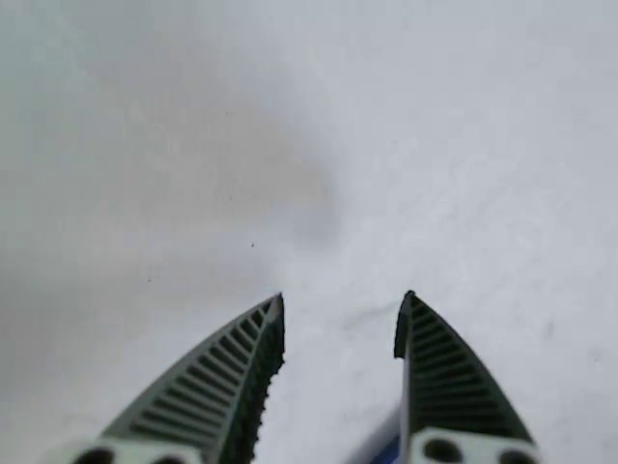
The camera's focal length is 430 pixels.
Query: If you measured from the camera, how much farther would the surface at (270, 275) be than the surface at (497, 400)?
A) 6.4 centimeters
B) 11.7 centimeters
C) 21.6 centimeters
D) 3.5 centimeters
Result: A
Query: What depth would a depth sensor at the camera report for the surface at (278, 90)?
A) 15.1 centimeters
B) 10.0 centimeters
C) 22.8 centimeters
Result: A
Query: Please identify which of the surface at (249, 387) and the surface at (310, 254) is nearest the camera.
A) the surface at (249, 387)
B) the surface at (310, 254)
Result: A
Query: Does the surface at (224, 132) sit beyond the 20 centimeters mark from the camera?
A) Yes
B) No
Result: B
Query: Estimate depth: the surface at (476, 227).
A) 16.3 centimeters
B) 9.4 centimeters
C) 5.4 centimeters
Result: A
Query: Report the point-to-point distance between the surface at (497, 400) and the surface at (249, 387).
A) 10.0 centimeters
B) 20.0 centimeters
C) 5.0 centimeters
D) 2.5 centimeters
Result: C
